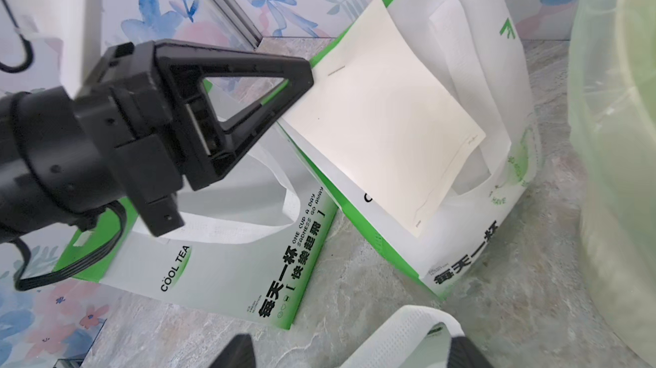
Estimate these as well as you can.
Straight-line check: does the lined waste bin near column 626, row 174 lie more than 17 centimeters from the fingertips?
No

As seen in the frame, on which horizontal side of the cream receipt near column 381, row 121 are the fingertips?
Left

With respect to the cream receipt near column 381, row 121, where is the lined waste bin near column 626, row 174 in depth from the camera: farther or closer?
Closer

